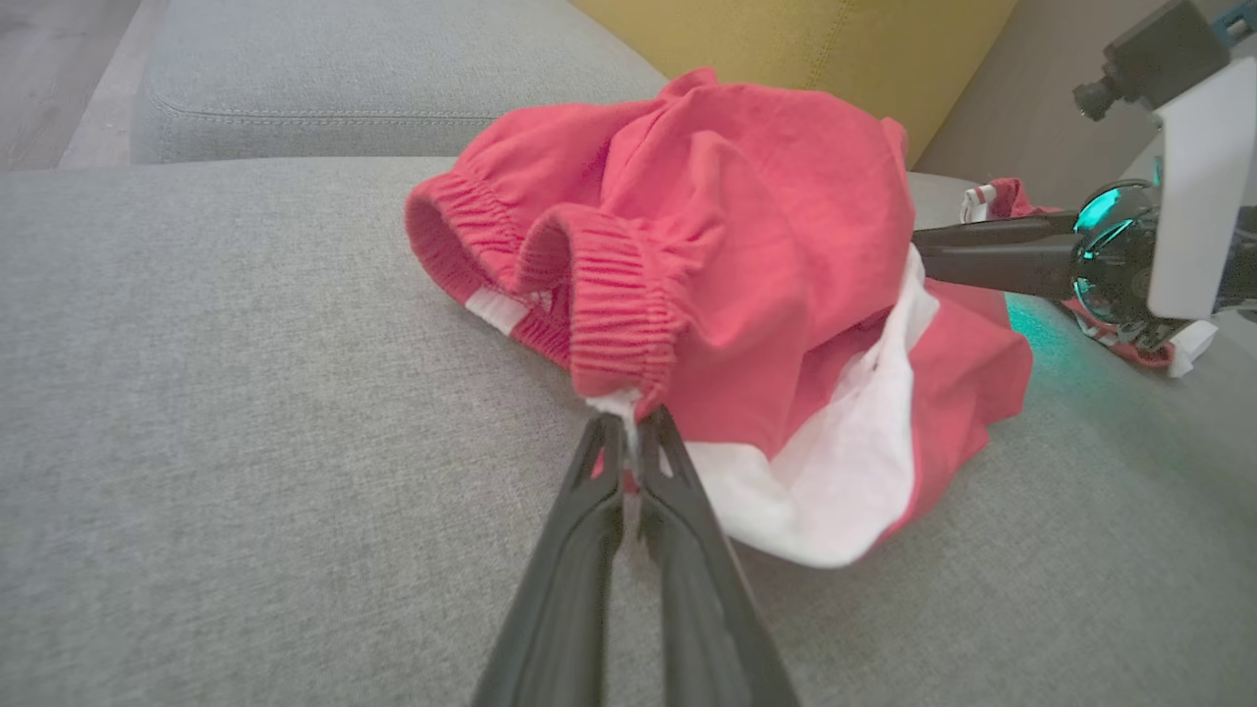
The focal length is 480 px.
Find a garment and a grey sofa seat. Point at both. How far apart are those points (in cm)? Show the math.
Garment: pixel (857, 394), depth: about 14.0 cm
Grey sofa seat: pixel (316, 77), depth: about 37.4 cm
Difference in the image plane: about 40.1 cm
Depth difference = 37.4 - 14.0 = 23.4 cm
Total distance = sqrt(difference in the image plane^2 + depth difference^2) = sqrt(40.1^2 + 23.4^2) = 46.4 cm
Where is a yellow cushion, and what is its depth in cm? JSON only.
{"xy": [888, 52], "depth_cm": 50.8}
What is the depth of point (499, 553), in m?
0.123
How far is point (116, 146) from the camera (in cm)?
81.4
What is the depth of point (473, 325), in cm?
17.5
